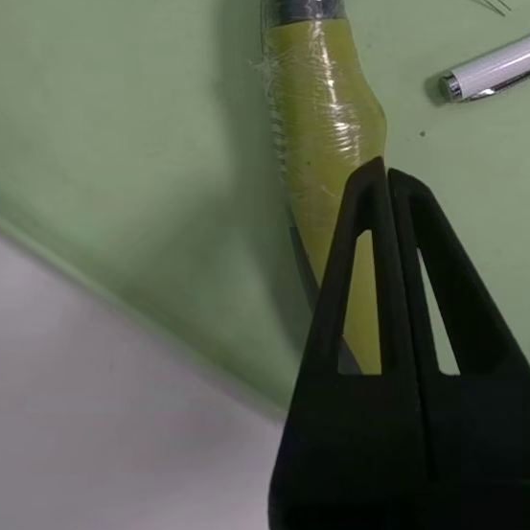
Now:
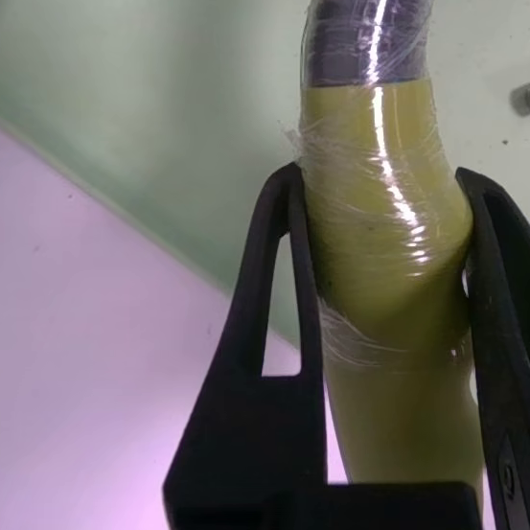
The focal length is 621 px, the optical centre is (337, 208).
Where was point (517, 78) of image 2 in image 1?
[429, 66]
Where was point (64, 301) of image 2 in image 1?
out of view
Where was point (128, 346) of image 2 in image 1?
[15, 392]
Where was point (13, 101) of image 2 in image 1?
out of view
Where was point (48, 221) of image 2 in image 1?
out of view
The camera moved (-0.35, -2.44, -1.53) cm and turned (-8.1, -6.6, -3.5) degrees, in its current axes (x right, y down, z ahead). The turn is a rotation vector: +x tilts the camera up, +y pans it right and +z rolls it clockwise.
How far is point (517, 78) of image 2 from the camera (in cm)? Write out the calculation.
In image 1: (429, 66)
Lens distortion: small
With the camera's turn undone = (429, 66) rotated by (8.1, 6.6, 3.5) degrees = (522, -26)
Parallax in y = -26 − 78 = -104 px
Pixels from centre = -26 − 208 = -234 px
Depth = (focal length × move down − pixels from centre × move ahead) ÷ parallax = (621 × (-2.44) − (-234) × (-1.53)) ÷ (-104) = (-1515.24 − 358.02) ÷ (-104) = -1873.26 ÷ (-104) = 18.0 cm
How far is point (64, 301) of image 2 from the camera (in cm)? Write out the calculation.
In image 1: out of view, so can't triangulate
Estimated depth ≈ 20.2 cm
